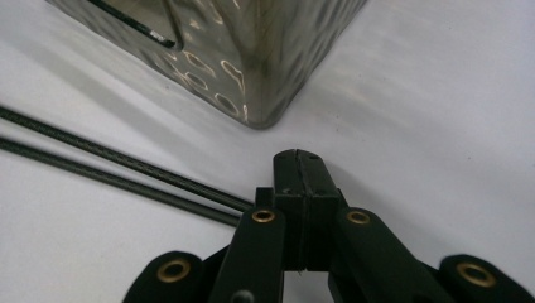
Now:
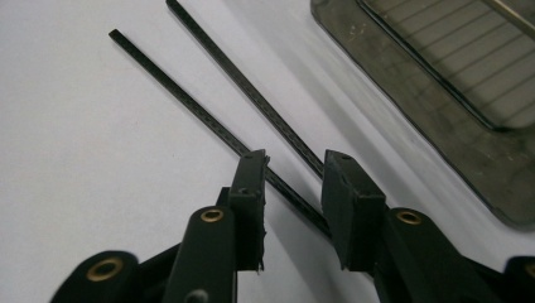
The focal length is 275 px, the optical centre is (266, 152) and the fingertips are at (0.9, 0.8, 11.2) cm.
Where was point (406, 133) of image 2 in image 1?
[161, 82]
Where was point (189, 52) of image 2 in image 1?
out of view
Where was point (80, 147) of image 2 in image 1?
out of view
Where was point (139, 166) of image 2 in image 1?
out of view
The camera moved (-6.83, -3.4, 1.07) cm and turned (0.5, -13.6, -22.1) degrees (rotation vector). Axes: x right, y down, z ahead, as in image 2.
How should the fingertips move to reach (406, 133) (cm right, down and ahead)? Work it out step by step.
In image 1: (161, 82)
Lens distortion: small
Without the rotation = (161, 82) rotated by (-0.5, 13.6, 22.1) degrees = (261, 67)
Disparity in x = 261 - 406 = -145 px
Pixels from centre = 261 - 266 = -5 px
Depth = (focal length × move right - pixels from centre × move ahead) / disparity = (275 × (-6.83) - (-5) × 1.07) / (-145) = (-1878.25 - (-5.35)) / (-145) = -1872.9 / (-145) = 12.9 cm
Right of the camera = (x - centre x) × depth / focal length = (406 - 266) × 12.9 / 275 = 6.6 cm
Down from the camera = (y - centre y) × depth / focal length = (133 - 152) × 12.9 / 275 = -0.9 cm
Offset = (right, down, depth) - fingertips = (6.6, -0.9, 12.9) - (0.9, 0.8, 11.2) = (5.7, -1.7, 1.7) cm
Between the fingers? no
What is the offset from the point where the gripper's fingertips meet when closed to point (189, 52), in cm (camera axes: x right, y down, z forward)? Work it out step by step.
In image 1: out of view, so can't triangulate
Depth by eye ≈ 15.8 cm
Right of the camera = (x - centre x) × depth / focal length = (189 - 266) × 15.8 / 275 = -4.4 cm
Down from the camera = (y - centre y) × depth / focal length = (52 - 152) × 15.8 / 275 = -5.7 cm
Offset = (right, down, depth) - fingertips = (-4.4, -5.7, 15.8) - (0.9, 0.8, 11.2) = (-5.3, -6.5, 4.6) cm
Between the fingers? no
